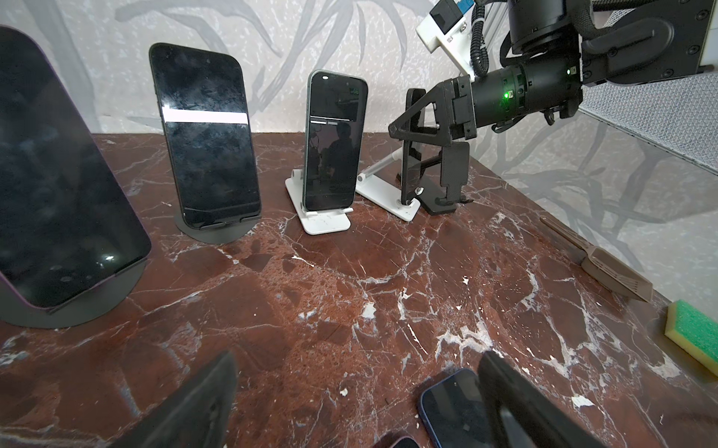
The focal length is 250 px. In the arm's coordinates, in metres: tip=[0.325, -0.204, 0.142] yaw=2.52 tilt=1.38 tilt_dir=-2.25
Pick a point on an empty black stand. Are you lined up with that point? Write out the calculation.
Empty black stand: at (453, 171)
Going straight down, the gripper lands: below the picture
Gap right in the picture ≈ 0.179 m
Gap up in the picture ≈ 0.335 m
Picture right, in the arm's axes = (cos(yaw), sin(yaw)) = (cos(2.52), sin(2.52)) = (-0.813, 0.582)
Picture up, in the arm's axes = (-sin(yaw), cos(yaw)) = (-0.582, -0.813)
Move = gap right * picture right + gap up * picture up = 0.179 * (-0.813, 0.582) + 0.335 * (-0.582, -0.813) = (-0.340, -0.168) m
Target = tip + move = (0.325, -0.204) + (-0.340, -0.168) = (-0.015, -0.372) m
Length of the move = sqrt((-0.340)^2 + (-0.168)^2) = 0.379 m
Lined up (within 0.02 m)? 0.379 >= 0.02, so no
